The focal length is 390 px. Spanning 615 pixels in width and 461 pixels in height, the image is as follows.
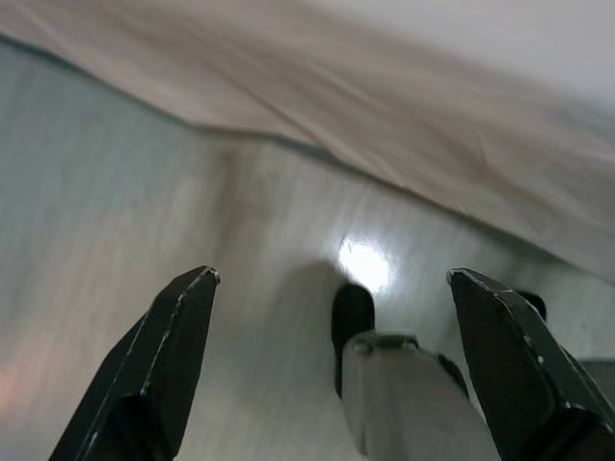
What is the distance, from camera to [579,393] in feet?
0.212

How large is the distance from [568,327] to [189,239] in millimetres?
624

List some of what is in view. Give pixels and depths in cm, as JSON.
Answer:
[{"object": "floor", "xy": [115, 220], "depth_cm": 62.3}]

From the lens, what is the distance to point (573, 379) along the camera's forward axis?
67 mm

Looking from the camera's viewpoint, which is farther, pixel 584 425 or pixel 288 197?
pixel 288 197

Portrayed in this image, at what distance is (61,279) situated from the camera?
25.15 inches

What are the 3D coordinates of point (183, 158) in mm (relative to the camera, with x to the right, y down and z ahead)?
(-196, -114, 624)

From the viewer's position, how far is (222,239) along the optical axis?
0.632 metres

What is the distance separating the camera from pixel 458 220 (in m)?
0.623

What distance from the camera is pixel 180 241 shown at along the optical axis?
0.624 metres

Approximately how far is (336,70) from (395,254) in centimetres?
40.1

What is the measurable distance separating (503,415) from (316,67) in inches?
9.93

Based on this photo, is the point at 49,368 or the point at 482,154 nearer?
the point at 482,154

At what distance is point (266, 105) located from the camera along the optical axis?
0.388 m

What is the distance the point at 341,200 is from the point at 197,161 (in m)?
0.237

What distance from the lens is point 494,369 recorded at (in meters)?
0.083

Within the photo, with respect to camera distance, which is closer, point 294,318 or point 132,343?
point 132,343

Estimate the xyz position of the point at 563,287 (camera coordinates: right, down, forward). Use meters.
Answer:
(0.411, 0.092, 0.624)
